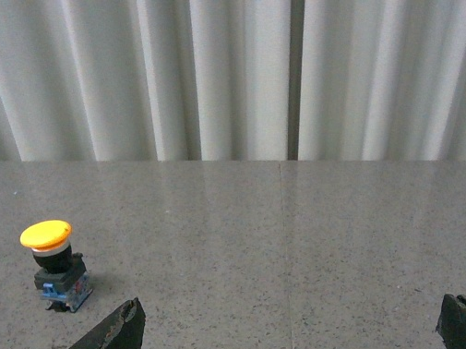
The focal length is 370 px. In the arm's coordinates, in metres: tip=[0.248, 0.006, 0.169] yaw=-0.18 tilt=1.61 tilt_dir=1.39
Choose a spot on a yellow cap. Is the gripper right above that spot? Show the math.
Yellow cap: at (44, 235)
Where the gripper would land: below the image
Error right in the image ≈ -0.178 m
Error up in the image ≈ 0.178 m
Image right, in the arm's axes = (cos(yaw), sin(yaw)) = (cos(-0.18), sin(-0.18)) = (0.984, -0.179)
Image up, in the arm's axes = (-sin(yaw), cos(yaw)) = (0.179, 0.984)
Move = error right · image right + error up · image up = -0.178 · (0.984, -0.179) + 0.178 · (0.179, 0.984) = (-0.143, 0.207) m
New position = tip + move = (0.248, 0.006) + (-0.143, 0.207) = (0.105, 0.213) m
Distance to move = √((-0.143)² + 0.207²) = 0.252 m
Lined up (within 0.02 m)? 0.252 ≥ 0.02, so no
